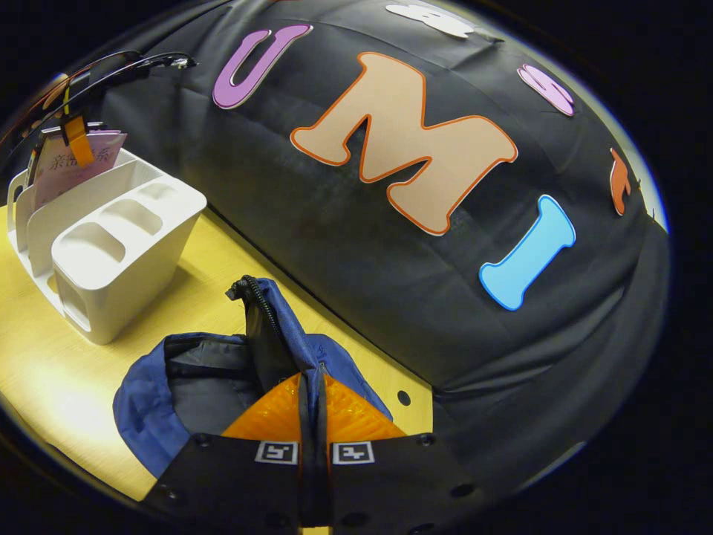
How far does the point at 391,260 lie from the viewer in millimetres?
498

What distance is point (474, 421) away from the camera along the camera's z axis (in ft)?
1.837

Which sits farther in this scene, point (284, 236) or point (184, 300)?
point (284, 236)

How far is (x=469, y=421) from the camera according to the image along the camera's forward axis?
1.874 feet

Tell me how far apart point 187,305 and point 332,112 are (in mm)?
492

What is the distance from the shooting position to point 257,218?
0.516 meters

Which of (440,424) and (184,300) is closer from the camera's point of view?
(184,300)

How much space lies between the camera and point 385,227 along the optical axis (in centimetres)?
46.4

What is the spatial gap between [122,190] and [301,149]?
36.7cm

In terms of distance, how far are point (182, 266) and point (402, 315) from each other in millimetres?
524

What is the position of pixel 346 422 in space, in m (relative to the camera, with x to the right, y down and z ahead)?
(-0.001, 0.075, 0.081)

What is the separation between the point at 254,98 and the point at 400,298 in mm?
608

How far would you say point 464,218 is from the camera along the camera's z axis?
0.422 metres

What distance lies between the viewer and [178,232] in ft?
0.857

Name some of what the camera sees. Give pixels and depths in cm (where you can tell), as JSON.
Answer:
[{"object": "schoolbag", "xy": [189, 379]}, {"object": "yellow wooden table", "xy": [24, 349]}, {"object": "bookshelf", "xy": [114, 253], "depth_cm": 16.5}, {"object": "pink book", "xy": [62, 167]}]

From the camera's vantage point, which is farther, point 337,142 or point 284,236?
point 284,236

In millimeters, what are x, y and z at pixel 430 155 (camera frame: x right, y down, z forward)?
(142, -226, 372)

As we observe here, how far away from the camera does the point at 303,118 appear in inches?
14.54
